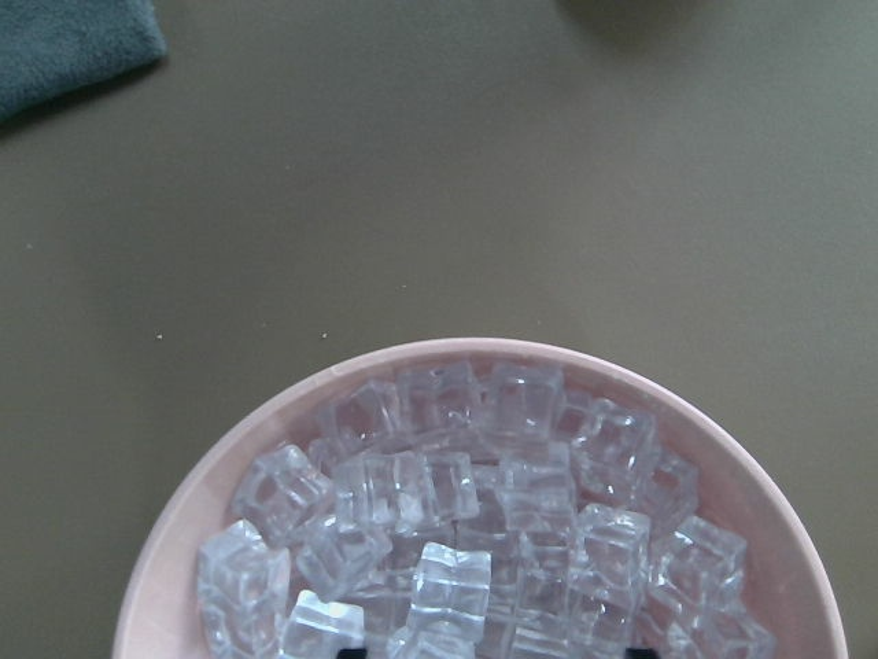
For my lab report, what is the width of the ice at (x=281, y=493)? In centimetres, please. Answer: Probably around 2.6 cm.
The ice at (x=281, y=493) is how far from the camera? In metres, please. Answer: It's 0.202 m away.
